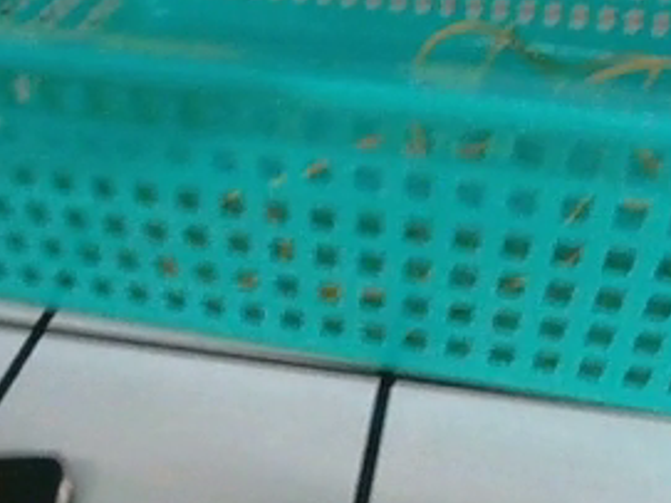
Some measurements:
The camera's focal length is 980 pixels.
From the camera's point of view, which is nearer: the surface at (605, 102) or the surface at (122, 132)?
Answer: surface at (605, 102)
Let me check the distance from the surface at (122, 132) to the teal basket @ (258, 73). (Unit: millimeters)
Answer: 46
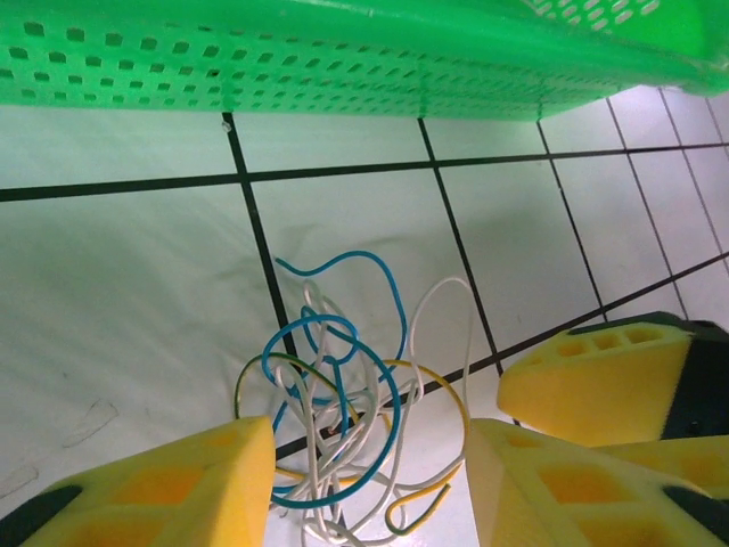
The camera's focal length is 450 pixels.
From the camera's point of view, which is nearer: the surface at (131, 448) or the surface at (657, 492)?
Answer: surface at (657, 492)
Let me check the distance from the surface at (234, 87) to the green basket @ (343, 68). (Unit: millimeters)
Answer: 35
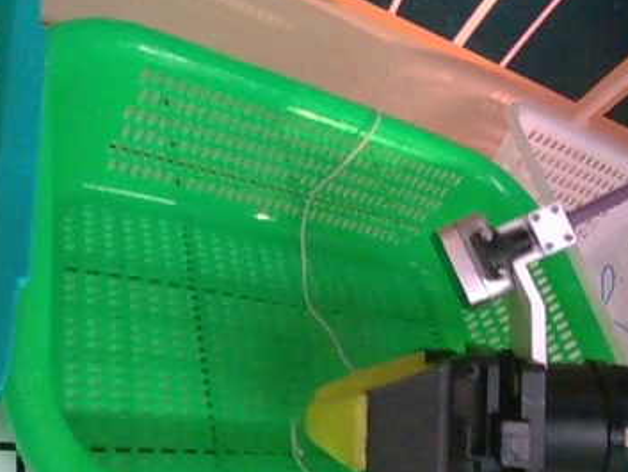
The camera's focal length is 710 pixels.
From the camera's point of view, which is nearer: the surface at (18, 75) or the surface at (465, 91)?
Answer: surface at (18, 75)
Let me check the distance from the surface at (143, 456) to the surface at (321, 396). (Unit: millimeters)
Answer: 90
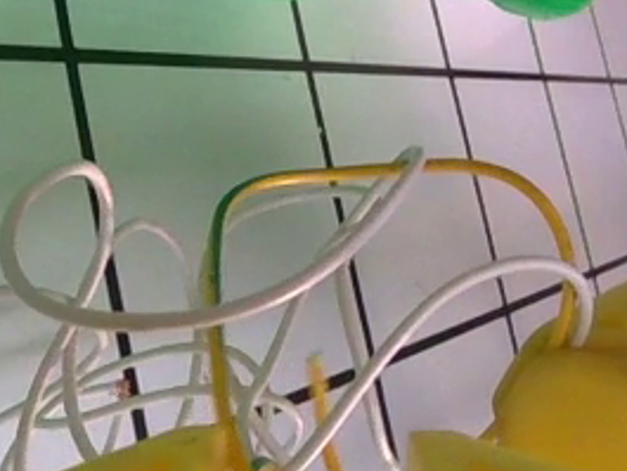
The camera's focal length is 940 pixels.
From the camera's point of view, which is nearer: the surface at (462, 417) or the surface at (218, 74)?
Answer: surface at (218, 74)
Let me check the distance from the surface at (209, 29) to the surface at (462, 417). (Unit: millimeters)
Answer: 168
